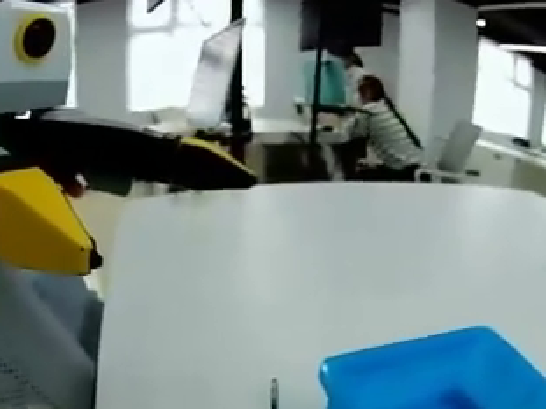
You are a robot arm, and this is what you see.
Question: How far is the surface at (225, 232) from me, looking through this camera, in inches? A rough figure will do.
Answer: Close to 19 in.

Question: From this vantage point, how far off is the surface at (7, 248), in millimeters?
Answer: About 94 mm.

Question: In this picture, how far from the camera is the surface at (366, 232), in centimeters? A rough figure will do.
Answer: The camera is 51 cm from the surface at (366, 232).

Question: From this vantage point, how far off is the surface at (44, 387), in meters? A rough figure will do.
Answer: Somewhere near 0.18 m.

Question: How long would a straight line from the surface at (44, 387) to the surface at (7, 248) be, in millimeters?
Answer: Close to 146 mm.

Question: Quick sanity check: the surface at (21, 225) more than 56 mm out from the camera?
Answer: Yes

